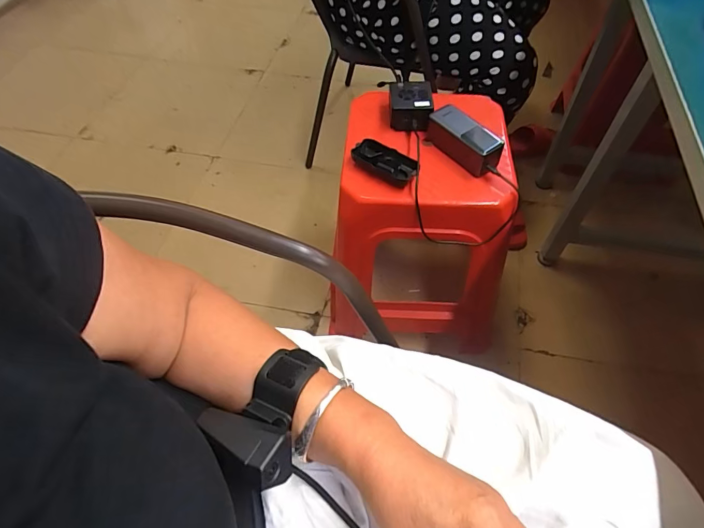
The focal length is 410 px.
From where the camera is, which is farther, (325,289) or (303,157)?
(303,157)

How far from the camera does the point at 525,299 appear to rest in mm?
1074

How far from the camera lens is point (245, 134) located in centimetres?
170.4

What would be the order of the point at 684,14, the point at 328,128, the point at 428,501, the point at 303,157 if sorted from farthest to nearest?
1. the point at 328,128
2. the point at 303,157
3. the point at 684,14
4. the point at 428,501

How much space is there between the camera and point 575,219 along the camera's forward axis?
94.6 cm

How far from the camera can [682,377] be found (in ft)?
2.876

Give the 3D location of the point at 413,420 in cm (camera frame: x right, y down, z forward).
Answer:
(5.4, 13.4, 34.9)

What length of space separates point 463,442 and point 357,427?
0.108 meters

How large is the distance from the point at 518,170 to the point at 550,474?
1.265 m

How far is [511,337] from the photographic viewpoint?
1.018 metres

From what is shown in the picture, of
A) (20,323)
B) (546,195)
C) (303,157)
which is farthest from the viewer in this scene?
(303,157)

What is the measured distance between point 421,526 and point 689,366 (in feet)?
3.302

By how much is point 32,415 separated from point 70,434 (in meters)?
0.017

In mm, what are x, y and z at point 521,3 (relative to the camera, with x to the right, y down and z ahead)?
(486, -745, 1127)

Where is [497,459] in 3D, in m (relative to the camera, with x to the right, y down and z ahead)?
(0.112, 0.149, 0.303)

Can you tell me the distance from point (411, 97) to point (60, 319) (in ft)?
2.173

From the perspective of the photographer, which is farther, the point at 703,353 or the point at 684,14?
the point at 703,353

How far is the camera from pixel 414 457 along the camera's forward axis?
0.836 feet

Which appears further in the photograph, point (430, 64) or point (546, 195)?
point (546, 195)

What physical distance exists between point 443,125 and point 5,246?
63.4 cm

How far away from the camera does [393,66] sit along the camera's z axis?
1040mm

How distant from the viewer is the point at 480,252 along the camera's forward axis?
686mm

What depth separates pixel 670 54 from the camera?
375mm
